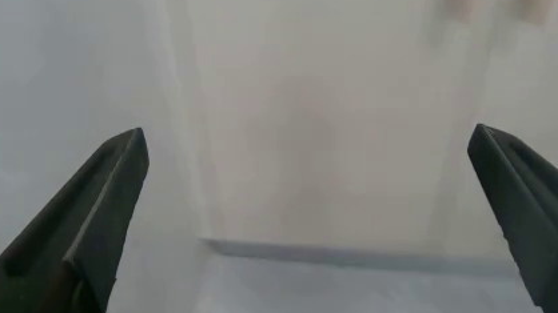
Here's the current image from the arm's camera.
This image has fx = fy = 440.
What depth would a depth sensor at the camera report for the surface at (268, 23)? I need it in inches.
Answer:
22.9 in.
Quick check: how far is the surface at (6, 93) from the surface at (302, 309)? I need it in inches.
Answer:
25.7 in.
please estimate depth for the surface at (302, 309)
I need it in inches.
Answer:
33.3 in.
